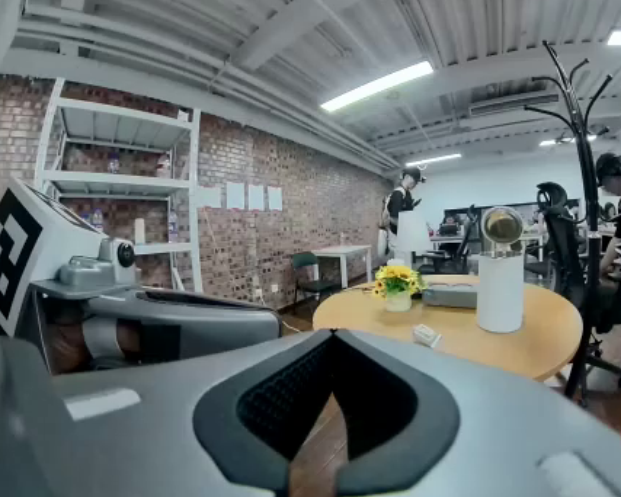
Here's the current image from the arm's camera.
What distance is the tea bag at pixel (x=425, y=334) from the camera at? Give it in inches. 20.9
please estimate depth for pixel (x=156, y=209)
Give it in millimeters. 1744
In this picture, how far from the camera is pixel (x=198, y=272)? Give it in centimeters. 146.4
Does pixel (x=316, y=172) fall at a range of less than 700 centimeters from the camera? Yep
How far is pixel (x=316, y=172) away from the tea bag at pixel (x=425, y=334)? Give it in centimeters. 315.3
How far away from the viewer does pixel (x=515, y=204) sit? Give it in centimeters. 334.0
